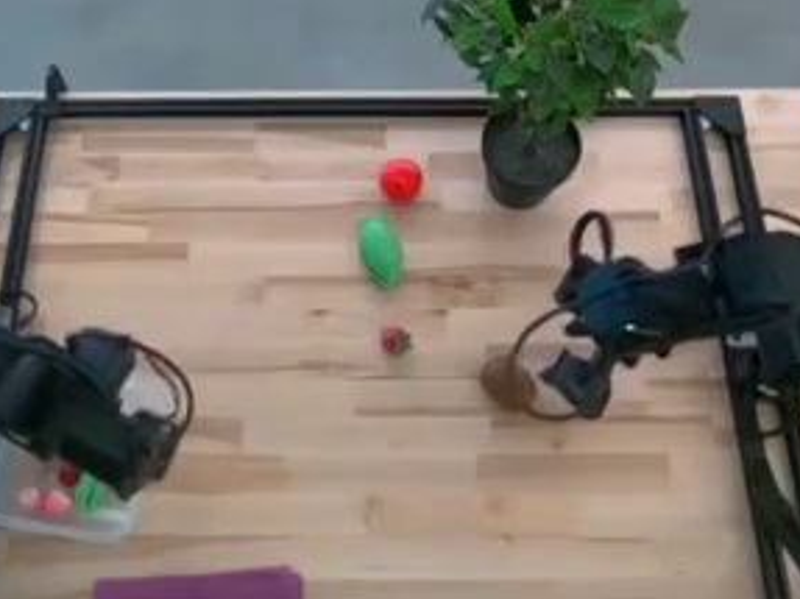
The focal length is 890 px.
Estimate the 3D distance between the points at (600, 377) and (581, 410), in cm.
3.6
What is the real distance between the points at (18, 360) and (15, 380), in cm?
1.5
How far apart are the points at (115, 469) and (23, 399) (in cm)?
9.4
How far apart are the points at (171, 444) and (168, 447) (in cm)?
0.4
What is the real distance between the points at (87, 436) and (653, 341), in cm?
50.0
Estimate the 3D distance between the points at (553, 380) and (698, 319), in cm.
14.9
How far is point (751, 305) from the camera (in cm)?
71.0
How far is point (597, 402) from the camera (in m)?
0.817
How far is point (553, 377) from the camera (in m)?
0.824
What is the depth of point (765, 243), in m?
0.725
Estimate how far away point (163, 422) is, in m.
0.830
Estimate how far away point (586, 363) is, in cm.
82.6
